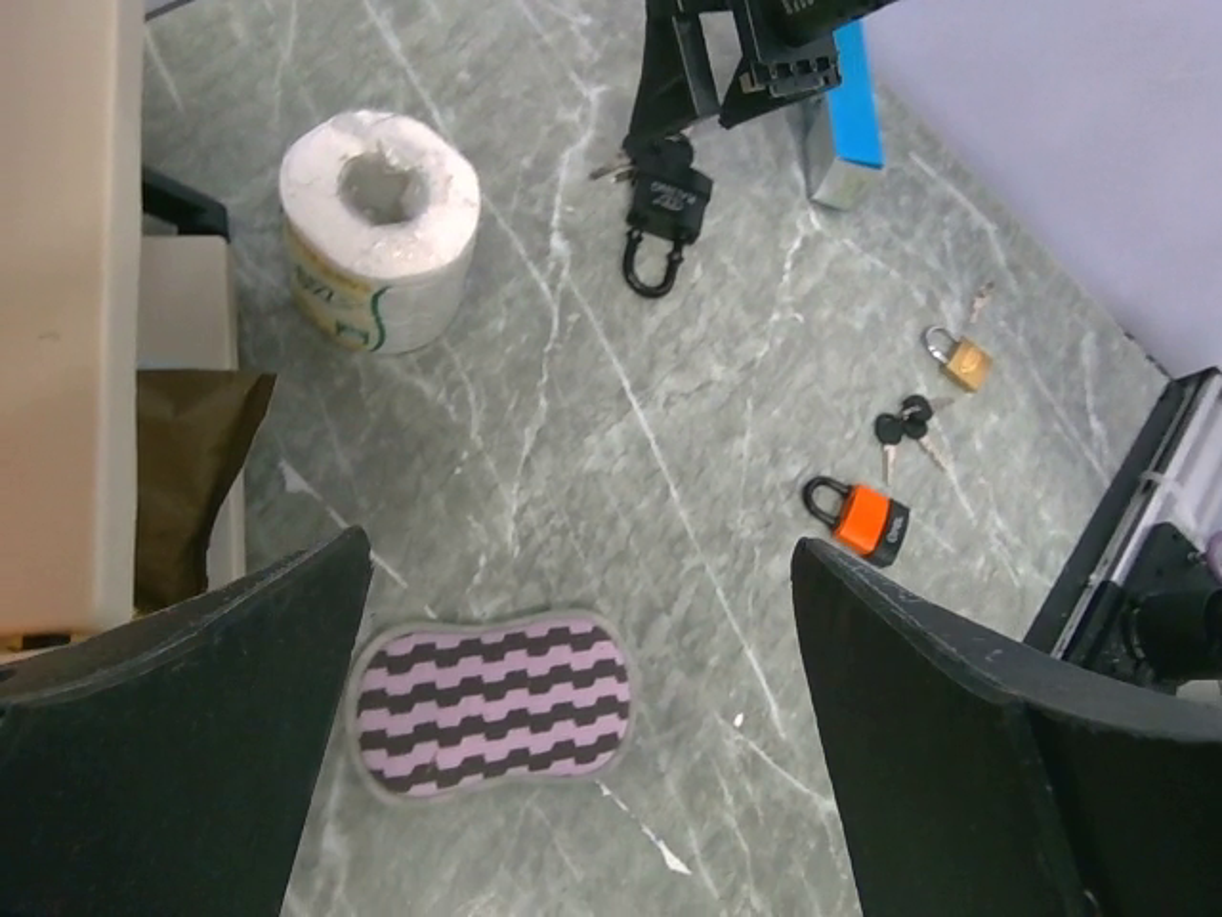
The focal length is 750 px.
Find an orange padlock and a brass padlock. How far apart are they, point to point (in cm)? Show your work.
Orange padlock: at (871, 524), depth ≈ 49.8 cm
Brass padlock: at (965, 363), depth ≈ 58.2 cm
Gap across the image ≈ 15.8 cm
Depth gap = 58.2 - 49.8 = 8.4 cm
Straight-line distance = sqrt(gap across the image^2 + depth gap^2) = sqrt(15.8^2 + 8.4^2) = 17.9 cm
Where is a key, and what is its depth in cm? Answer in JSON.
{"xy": [888, 428], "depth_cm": 54.8}
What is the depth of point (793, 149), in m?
0.606
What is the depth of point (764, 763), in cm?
45.1
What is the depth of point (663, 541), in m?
0.472
